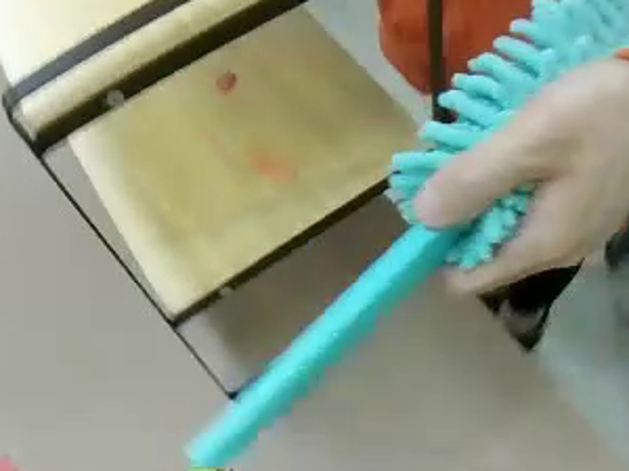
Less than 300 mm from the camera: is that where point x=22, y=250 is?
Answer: No
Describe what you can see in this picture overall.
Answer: A hand holds a teal tool with a fluffy, finger-like head and a long, smooth handle. Behind it is a small rack with pale wooden shelves and a thin dark frame, and the upper-facing shelf has reddish marks on it. Something orange-red is partly visible at the top, and the floor is a plain greyish colour.
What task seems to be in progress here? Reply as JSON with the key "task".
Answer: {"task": "holding a duster near a wooden shelf, possibly to dust it or hand the duster over"}
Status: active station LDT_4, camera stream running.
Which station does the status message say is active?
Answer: The active station is LDT_4.
